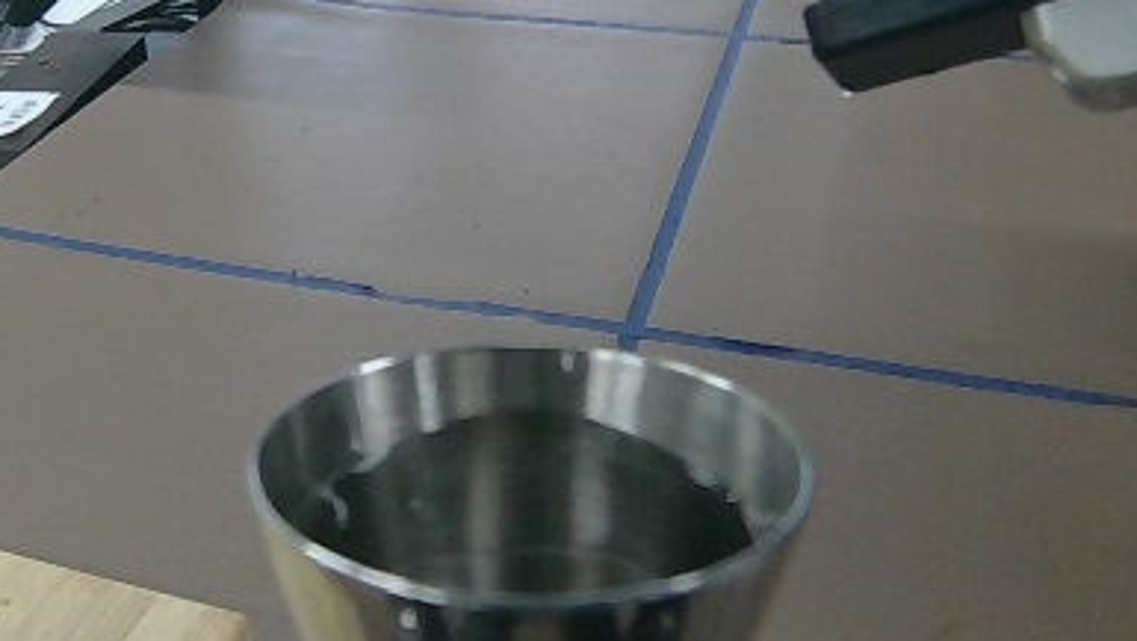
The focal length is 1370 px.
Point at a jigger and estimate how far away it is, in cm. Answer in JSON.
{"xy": [524, 542], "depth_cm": 15.4}
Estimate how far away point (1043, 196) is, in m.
0.76
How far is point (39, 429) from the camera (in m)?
0.60
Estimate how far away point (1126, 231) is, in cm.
71.5
